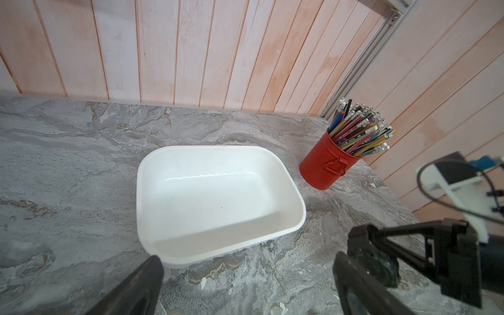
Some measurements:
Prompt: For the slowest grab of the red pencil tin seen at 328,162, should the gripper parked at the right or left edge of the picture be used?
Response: Left

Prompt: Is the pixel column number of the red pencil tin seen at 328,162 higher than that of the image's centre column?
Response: Yes

